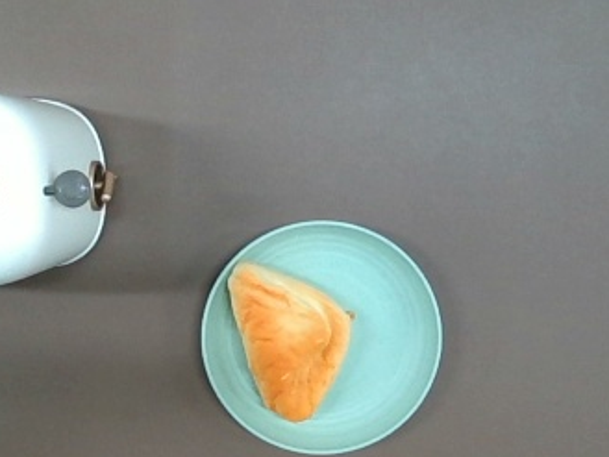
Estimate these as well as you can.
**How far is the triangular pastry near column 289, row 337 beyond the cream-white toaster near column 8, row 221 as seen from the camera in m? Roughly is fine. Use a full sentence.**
The triangular pastry near column 289, row 337 is farther from the camera than the cream-white toaster near column 8, row 221 by 0.12 meters.

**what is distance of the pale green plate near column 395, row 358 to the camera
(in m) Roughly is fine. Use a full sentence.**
The pale green plate near column 395, row 358 has a depth from the camera of 0.61 meters.

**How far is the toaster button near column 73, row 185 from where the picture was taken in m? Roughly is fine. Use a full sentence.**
The toaster button near column 73, row 185 lies at roughly 0.46 meters from the camera.

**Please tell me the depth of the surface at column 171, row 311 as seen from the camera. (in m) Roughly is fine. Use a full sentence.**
The camera sees the surface at column 171, row 311 at a depth of 0.61 meters.

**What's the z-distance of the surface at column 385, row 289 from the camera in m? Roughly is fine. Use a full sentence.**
Looking through the camera, the surface at column 385, row 289 is about 0.61 meters away.

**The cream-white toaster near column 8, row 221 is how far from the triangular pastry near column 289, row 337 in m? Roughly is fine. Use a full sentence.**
The direct distance between the triangular pastry near column 289, row 337 and the cream-white toaster near column 8, row 221 works out to 0.23 meters.

